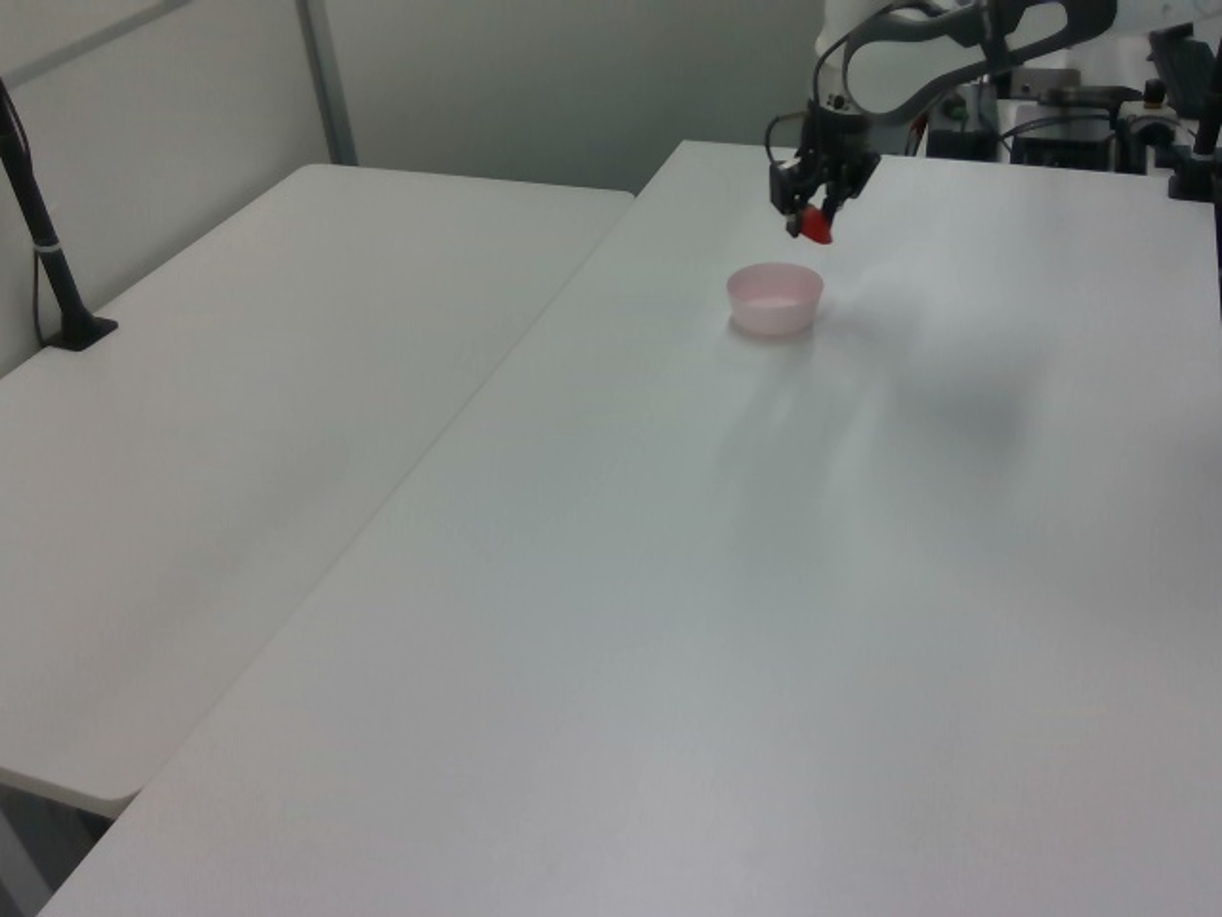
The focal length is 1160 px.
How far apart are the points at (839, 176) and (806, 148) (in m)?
0.063
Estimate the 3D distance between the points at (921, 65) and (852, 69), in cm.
6.9
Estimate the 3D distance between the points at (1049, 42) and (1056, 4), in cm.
3.2
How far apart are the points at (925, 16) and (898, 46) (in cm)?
5.1
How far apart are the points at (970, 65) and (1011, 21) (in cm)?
5.1
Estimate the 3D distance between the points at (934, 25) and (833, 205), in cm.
34.4
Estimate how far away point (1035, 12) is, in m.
0.991
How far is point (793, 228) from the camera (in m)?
1.381
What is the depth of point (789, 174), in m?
1.306
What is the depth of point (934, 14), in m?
1.096
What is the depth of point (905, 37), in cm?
106.4
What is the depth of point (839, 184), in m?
1.345
